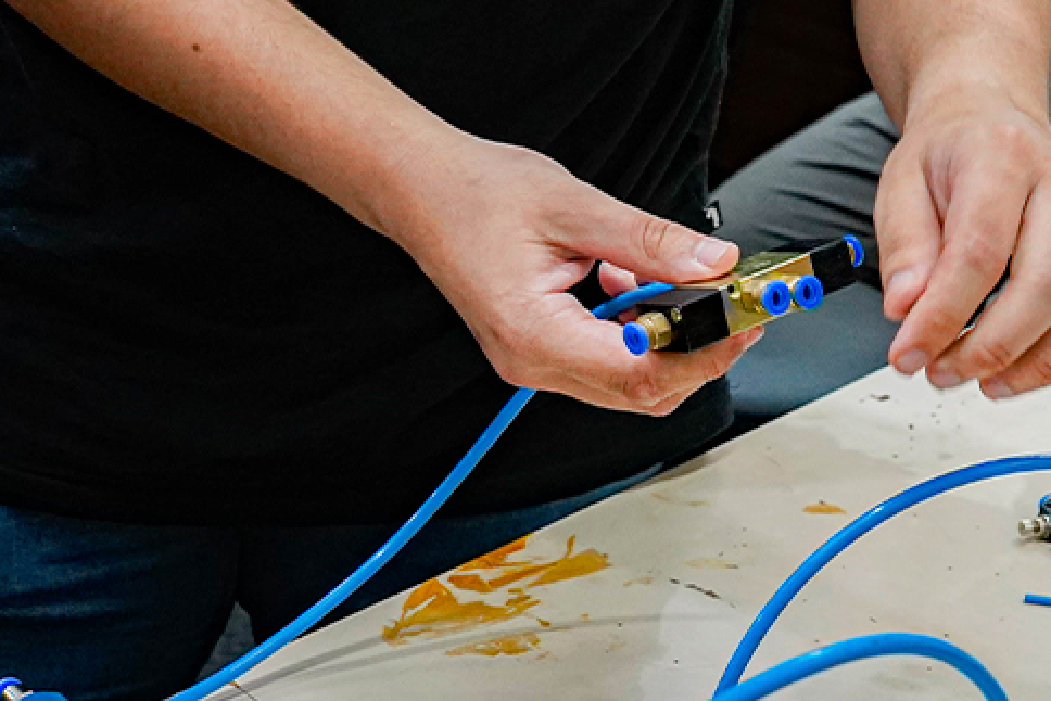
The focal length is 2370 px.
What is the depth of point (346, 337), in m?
1.06
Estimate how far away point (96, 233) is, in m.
1.01
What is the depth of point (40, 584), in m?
1.05
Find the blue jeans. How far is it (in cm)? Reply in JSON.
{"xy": [53, 602], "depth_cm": 105.7}
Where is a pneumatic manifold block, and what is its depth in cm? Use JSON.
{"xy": [743, 296], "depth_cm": 89.3}
